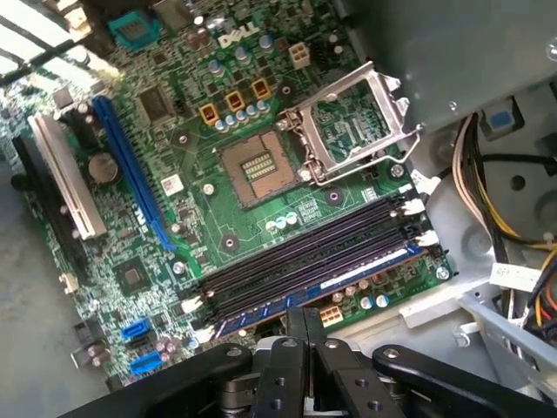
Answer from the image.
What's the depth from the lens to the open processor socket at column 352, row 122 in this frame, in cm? 22.1 cm
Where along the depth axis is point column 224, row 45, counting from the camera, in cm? 22.4 cm
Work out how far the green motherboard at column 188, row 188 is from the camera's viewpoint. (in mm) 230 mm
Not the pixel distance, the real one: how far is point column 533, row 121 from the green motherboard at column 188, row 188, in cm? 23.2 cm
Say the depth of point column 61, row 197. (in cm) 22.7 cm
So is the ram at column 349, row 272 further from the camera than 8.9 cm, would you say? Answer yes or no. Yes
